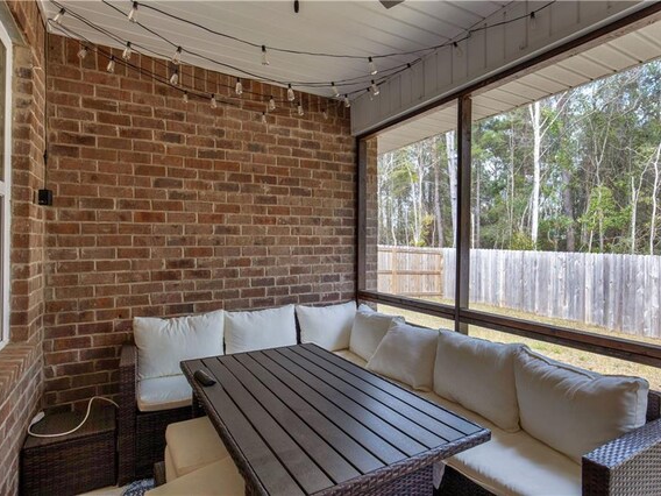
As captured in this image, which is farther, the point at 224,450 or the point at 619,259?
the point at 619,259

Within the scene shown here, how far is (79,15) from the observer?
252 centimetres

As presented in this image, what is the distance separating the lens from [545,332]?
2218mm

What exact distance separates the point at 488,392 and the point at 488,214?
1909 mm

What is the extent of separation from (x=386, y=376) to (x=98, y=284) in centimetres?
222

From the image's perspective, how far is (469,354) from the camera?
7.22 ft

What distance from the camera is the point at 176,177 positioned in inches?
124

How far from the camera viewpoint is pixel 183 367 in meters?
2.29

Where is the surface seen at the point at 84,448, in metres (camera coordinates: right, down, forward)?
(-1.48, 1.21, 2.36)

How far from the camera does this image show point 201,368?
2267mm

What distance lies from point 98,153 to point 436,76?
2.61 meters

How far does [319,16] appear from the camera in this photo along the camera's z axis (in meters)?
2.42

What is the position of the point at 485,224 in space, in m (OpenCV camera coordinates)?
(1.43, -0.22, 3.46)

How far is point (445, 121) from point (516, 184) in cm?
90

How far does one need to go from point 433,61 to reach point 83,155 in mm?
2706

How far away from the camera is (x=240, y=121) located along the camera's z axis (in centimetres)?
342

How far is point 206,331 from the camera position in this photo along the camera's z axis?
9.79 feet

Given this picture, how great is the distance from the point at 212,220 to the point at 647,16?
10.1 feet

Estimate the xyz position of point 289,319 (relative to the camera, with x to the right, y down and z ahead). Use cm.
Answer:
(-35, 62, 332)

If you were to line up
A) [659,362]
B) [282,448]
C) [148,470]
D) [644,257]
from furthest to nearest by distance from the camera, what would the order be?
[148,470] > [644,257] > [659,362] > [282,448]

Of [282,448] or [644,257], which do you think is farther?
[644,257]

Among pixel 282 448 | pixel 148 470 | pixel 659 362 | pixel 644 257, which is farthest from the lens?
pixel 148 470

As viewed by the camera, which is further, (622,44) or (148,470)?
(148,470)
